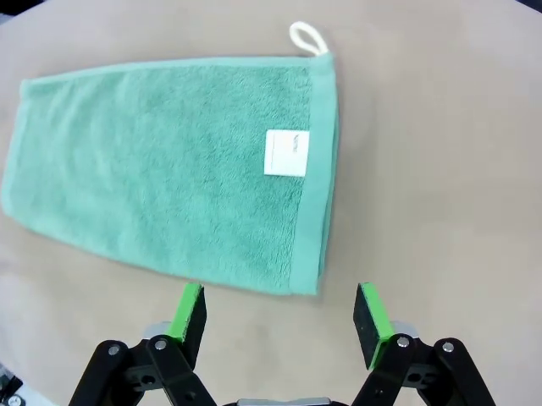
The estimated width of the white label is 3.1 cm.
In this image, the depth of the white label is roughly 21.7 cm.
